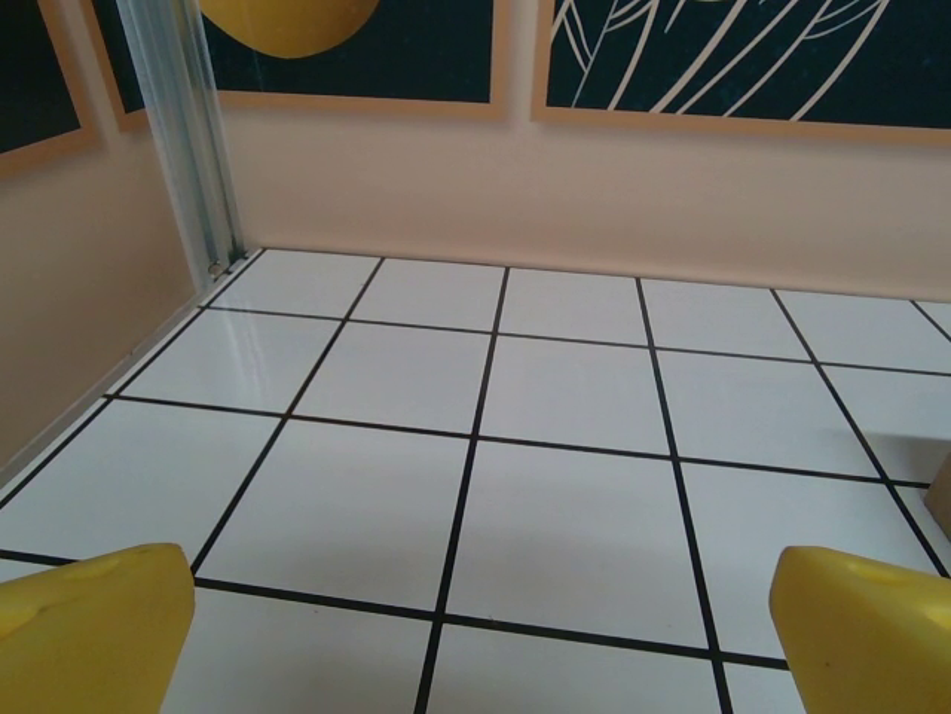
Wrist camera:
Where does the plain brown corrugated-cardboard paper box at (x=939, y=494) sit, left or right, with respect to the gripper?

right

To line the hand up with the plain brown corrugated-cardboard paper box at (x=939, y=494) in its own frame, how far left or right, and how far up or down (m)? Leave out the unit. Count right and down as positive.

0.208, 0.098

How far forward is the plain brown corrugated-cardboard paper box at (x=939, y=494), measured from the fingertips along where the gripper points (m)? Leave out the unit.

0.140

